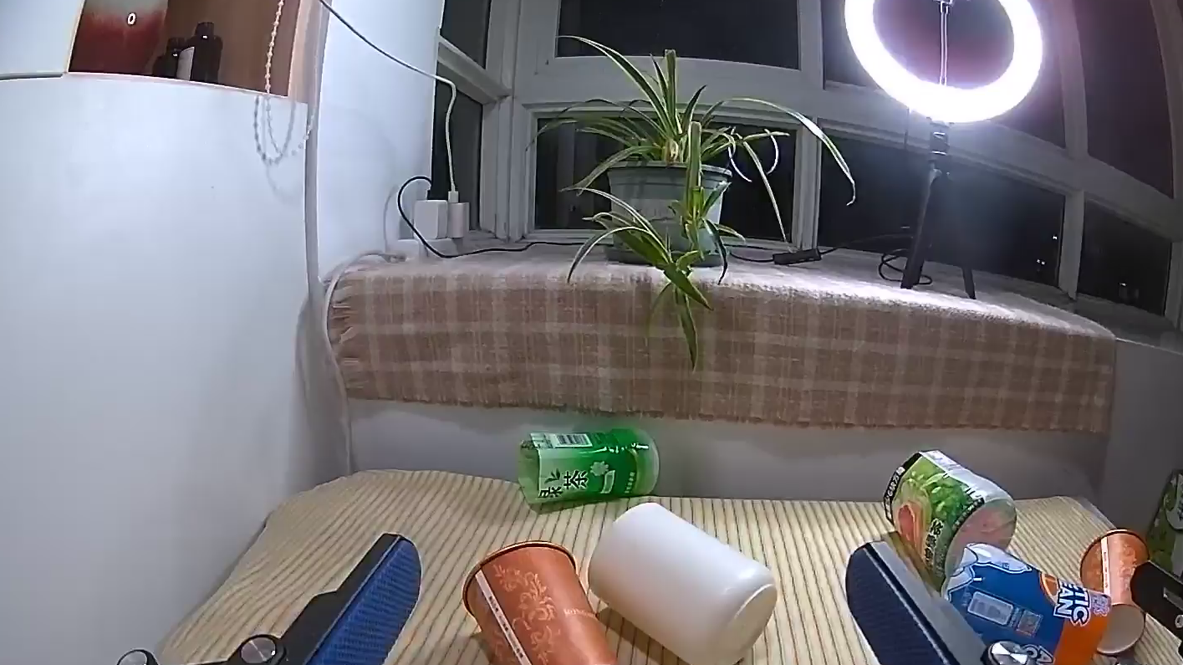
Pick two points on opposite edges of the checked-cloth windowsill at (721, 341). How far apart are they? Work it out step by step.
Actual size ≈ 13.4 cm
Endpoints: (717, 419), (725, 278)
Size in the image = sqrt((725 - 717)^2 + (419 - 278)^2) = 141 px
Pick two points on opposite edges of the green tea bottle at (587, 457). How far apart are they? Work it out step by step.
Actual size ≈ 6.0 cm
Endpoints: (586, 433), (589, 501)
Size in the image = sqrt((589 - 586)^2 + (501 - 433)^2) = 68 px
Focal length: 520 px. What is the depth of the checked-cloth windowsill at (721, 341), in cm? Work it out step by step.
Depth = focal length * actual size / size in the image = 520 * 13.4 / 141 = 49.4 cm
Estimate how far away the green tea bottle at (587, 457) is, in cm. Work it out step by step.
Depth = focal length * actual size / size in the image = 520 * 6.0 / 68 = 45.9 cm
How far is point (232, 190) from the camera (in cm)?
32.3
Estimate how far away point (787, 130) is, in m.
1.063
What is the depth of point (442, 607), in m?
0.309
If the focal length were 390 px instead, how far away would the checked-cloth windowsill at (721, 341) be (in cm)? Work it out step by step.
Depth = focal length * actual size / size in the image = 390 * 13.4 / 141 = 37.1 cm
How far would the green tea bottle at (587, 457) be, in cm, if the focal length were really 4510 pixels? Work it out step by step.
Depth = focal length * actual size / size in the image = 4510 * 6.0 / 68 = 397.9 cm
